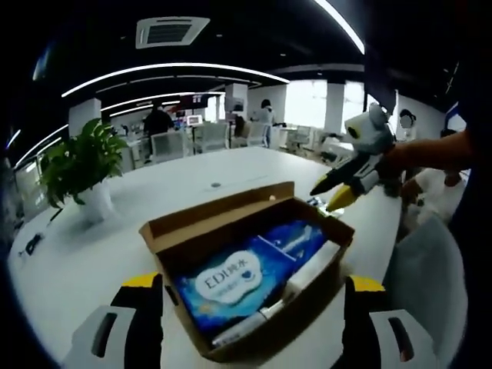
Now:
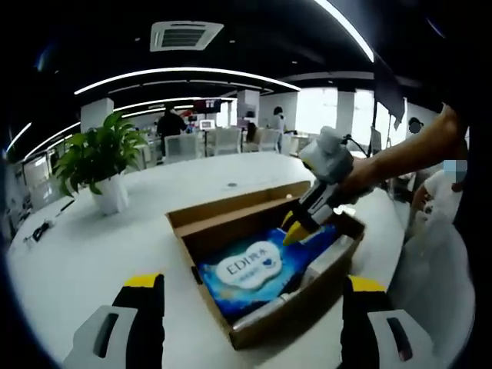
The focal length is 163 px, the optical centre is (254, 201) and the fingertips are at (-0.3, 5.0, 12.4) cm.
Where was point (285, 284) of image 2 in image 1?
[265, 298]
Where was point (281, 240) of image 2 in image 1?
[262, 249]
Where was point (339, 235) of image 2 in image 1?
[324, 242]
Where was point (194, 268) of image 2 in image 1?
[168, 287]
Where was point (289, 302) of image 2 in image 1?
[269, 317]
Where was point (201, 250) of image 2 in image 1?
[179, 263]
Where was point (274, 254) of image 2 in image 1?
[254, 265]
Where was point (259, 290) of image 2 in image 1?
[238, 305]
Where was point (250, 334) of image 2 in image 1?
[226, 351]
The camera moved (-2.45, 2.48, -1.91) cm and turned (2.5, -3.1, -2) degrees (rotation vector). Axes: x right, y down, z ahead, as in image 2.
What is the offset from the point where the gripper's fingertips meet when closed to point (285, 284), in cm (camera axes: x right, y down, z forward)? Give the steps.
Same point in image 1: (265, 298)
Lens distortion: too large to triangulate
Estimated depth ~ 21.6 cm
Right of the camera ~ 4.6 cm
Down from the camera ~ 12.4 cm
From the fingertips = (right, down, depth) - fingertips = (4.6, 12.4, 21.6) - (-0.3, 5.0, 12.4) = (4.9, 7.4, 9.2) cm
Between the fingers? no
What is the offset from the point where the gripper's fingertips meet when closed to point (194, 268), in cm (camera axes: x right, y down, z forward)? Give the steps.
Same point in image 1: (168, 287)
Lens distortion: too large to triangulate
Estimated depth ~ 17.0 cm
Right of the camera ~ -7.1 cm
Down from the camera ~ 7.9 cm
From the fingertips = (right, down, depth) - fingertips = (-7.1, 7.9, 17.0) - (-0.3, 5.0, 12.4) = (-6.8, 2.9, 4.6) cm
Between the fingers? no
